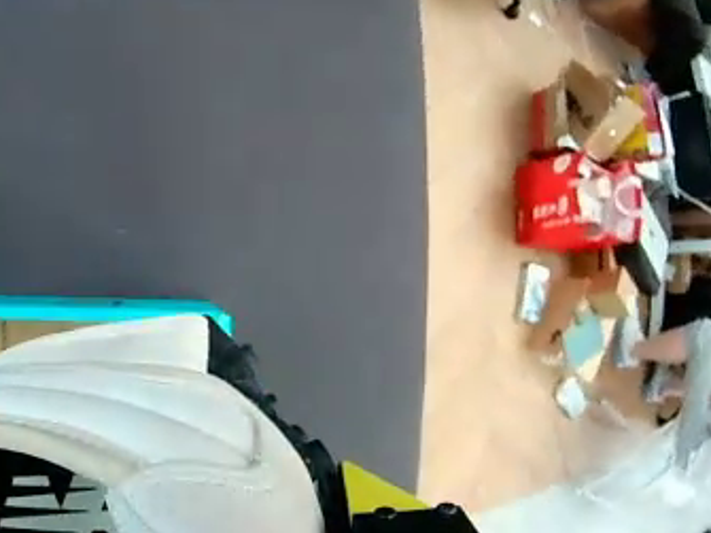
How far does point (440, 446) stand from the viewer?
1.403m

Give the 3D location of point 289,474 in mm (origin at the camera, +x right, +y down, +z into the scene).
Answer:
(-12, 41, 82)

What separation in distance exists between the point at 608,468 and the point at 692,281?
0.981m

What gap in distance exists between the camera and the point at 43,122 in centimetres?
35.6

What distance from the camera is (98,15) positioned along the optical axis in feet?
1.233

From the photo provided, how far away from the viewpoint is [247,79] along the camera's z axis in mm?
437

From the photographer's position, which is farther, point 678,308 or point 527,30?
point 678,308

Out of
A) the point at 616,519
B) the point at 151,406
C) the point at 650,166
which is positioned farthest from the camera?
the point at 616,519

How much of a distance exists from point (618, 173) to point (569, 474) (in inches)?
49.63

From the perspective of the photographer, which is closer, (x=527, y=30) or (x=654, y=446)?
(x=527, y=30)

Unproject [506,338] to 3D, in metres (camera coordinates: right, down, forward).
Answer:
(0.534, 0.247, 1.508)

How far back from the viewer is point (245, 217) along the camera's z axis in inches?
17.05

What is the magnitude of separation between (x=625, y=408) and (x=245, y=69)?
2162 mm

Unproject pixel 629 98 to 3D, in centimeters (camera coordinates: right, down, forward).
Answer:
(90.7, -55.4, 120.1)

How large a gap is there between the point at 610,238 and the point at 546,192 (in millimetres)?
280

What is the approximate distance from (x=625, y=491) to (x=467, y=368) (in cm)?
142.4

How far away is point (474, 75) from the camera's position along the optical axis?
149.4 cm

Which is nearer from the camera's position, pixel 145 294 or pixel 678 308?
pixel 145 294

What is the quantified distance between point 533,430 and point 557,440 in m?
0.171

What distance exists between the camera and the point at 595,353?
4.772 ft

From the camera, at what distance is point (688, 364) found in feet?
4.341

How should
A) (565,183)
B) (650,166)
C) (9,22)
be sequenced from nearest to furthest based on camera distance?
(9,22), (565,183), (650,166)

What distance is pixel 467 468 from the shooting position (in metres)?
1.447
